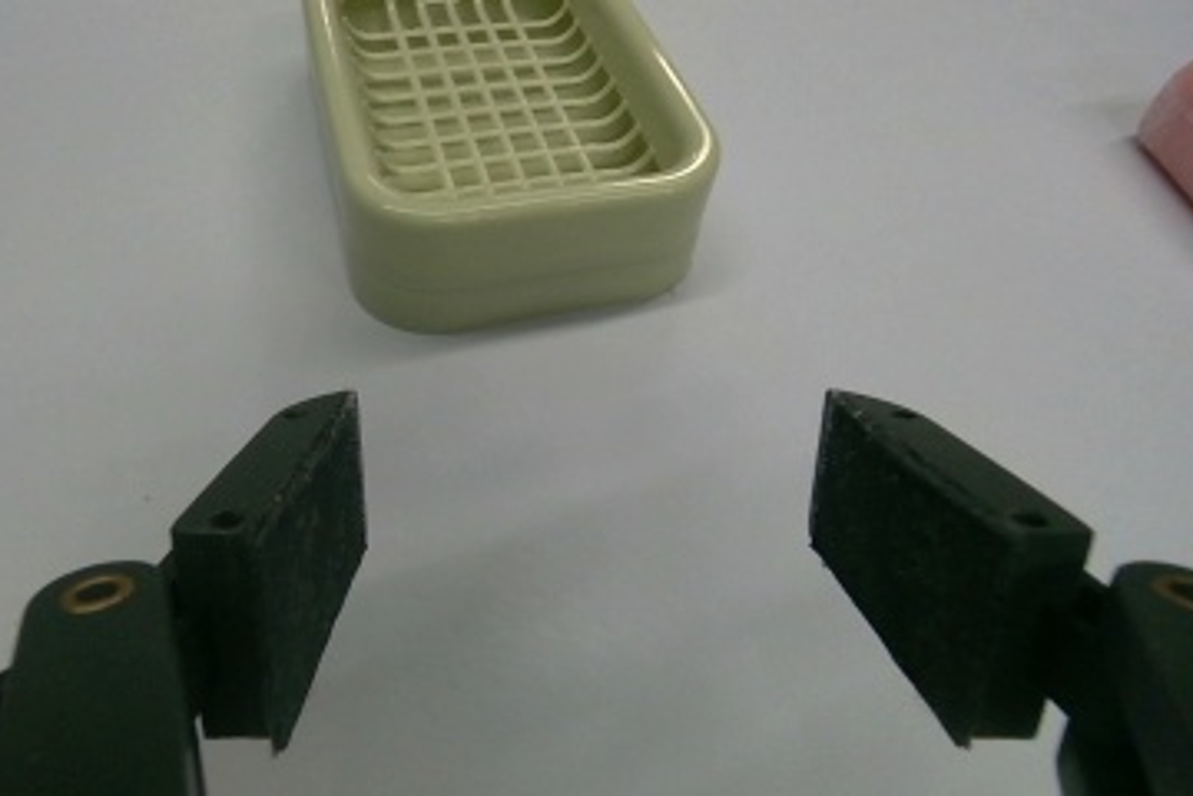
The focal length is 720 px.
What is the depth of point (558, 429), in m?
0.152
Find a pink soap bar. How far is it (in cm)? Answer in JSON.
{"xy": [1178, 121], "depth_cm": 21.0}
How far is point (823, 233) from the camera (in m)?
0.191
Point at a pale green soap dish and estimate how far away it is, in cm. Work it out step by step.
Pixel: (525, 154)
Edges: (335, 172), (703, 119)
Apparent size = sqrt((703 - 335)^2 + (172 - 119)^2) = 372 px
Physical size: about 8.3 cm
Distance = focal length * physical size / apparent size = 720 * 8.3 / 372 = 16.1 cm
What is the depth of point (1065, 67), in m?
0.246
